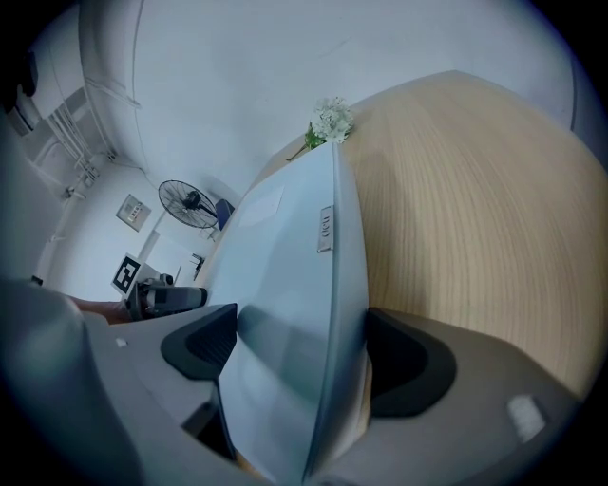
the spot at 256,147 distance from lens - 81.2 centimeters
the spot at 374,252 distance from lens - 12.2 centimeters
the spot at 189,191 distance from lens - 148.1 centimeters
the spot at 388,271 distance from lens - 10.5 centimeters
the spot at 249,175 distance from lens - 107.6 centimeters
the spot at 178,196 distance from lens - 147.1 centimeters
